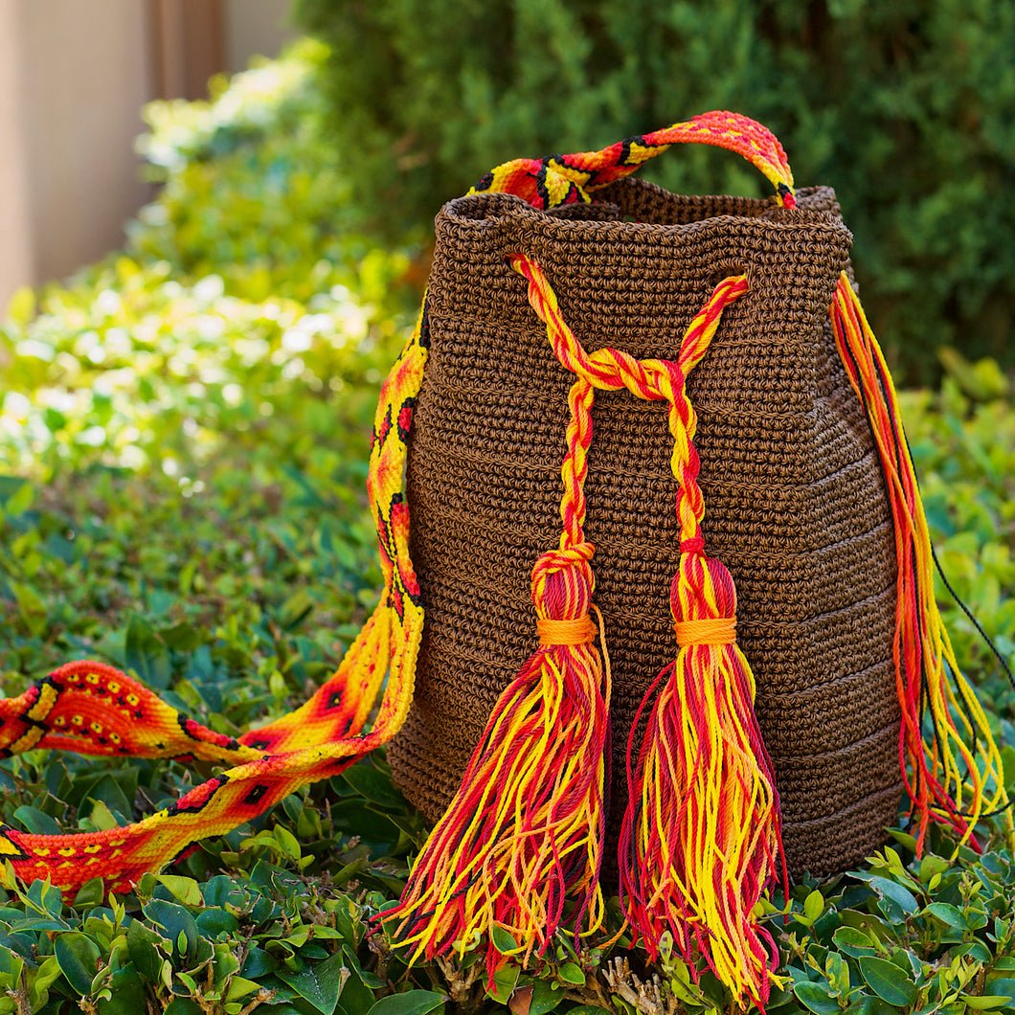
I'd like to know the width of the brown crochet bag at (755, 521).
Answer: It's about 20.8 centimeters across.
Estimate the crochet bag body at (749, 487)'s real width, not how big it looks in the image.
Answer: Maybe 19.5 centimeters.
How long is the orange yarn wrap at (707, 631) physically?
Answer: About 2.5 centimeters, I think.
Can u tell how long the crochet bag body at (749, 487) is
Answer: Probably 30.7 centimeters.
